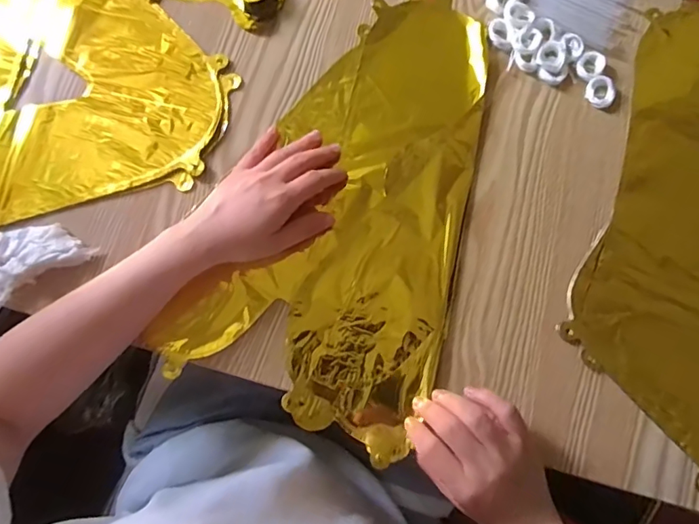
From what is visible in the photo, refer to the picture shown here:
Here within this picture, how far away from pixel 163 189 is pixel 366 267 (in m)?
0.20

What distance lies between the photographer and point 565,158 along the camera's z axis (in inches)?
17.92

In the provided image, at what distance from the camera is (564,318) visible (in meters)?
0.43

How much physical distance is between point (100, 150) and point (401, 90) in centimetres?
28.1

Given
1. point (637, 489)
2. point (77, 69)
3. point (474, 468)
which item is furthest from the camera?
point (77, 69)

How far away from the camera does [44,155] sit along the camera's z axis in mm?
449

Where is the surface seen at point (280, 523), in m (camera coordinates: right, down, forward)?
(-0.042, 0.156, 0.308)

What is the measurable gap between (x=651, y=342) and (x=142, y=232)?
449 millimetres

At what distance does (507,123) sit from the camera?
0.46m

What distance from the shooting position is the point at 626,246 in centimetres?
43.2

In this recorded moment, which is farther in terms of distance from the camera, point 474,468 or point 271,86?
point 271,86

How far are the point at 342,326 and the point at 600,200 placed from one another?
0.26 metres

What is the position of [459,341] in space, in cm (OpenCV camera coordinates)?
(9.4, 6.7, 42.8)

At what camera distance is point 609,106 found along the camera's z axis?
0.46 metres

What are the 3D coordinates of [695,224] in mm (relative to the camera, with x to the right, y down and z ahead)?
(305, -35, 435)

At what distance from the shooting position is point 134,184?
443 millimetres

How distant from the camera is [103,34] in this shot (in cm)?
47.3

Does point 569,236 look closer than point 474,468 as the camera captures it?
No

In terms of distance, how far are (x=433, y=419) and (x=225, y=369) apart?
174mm

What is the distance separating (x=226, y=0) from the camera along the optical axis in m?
0.48

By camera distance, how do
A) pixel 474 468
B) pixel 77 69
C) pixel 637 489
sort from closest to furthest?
pixel 474 468 < pixel 637 489 < pixel 77 69

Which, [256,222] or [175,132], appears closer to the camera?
[256,222]

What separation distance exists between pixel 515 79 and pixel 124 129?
14.52 inches
